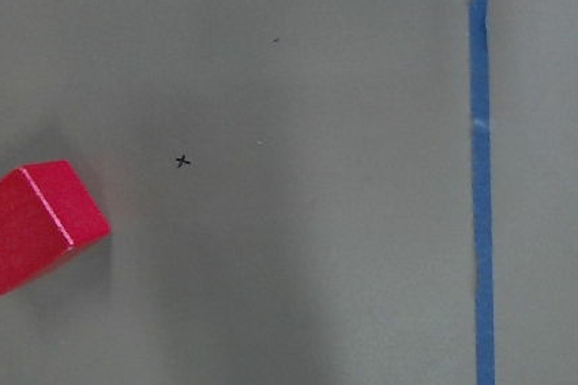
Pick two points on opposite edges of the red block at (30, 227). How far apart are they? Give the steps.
Actual size ≈ 5.1 cm
Endpoints: (0, 180), (55, 265)
Size in the image = √((55 - 0)² + (265 - 180)²) = 101 px
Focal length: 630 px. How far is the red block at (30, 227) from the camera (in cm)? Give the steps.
Depth = focal length × actual size / size in the image = 630 × 5.1 / 101 = 31.8 cm
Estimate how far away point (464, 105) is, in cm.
34.7
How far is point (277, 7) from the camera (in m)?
0.349
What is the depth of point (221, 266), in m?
0.362
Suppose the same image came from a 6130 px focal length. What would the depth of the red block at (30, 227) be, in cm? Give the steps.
Depth = focal length × actual size / size in the image = 6130 × 5.1 / 101 = 309.5 cm
